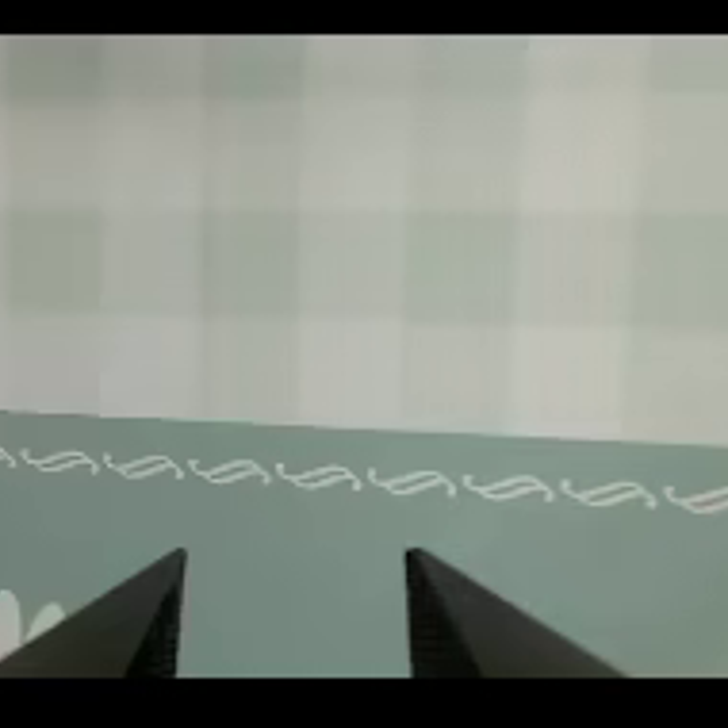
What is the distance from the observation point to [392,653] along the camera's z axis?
34.8 cm

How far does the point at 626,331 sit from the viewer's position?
34.0 centimetres

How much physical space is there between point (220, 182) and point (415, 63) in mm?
88

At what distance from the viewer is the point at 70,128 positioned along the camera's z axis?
355 mm

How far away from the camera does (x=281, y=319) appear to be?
13.85 inches

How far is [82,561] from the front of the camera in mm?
361

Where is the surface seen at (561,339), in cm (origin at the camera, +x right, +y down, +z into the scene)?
(7.4, -0.9, 34.2)

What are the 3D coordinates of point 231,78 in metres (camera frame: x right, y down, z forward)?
(-0.052, -0.112, 0.348)

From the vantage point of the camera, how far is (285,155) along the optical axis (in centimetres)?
34.8

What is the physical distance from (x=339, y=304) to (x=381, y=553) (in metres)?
0.101

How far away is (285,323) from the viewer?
35.2cm

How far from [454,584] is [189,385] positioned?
0.208 m

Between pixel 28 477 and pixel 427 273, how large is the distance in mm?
187

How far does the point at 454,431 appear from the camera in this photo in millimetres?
346

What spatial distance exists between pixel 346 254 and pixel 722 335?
14.2 centimetres

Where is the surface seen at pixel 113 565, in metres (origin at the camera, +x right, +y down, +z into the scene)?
(-0.106, 0.085, 0.360)

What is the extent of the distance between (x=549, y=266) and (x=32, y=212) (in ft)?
0.690

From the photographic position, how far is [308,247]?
35.0 cm
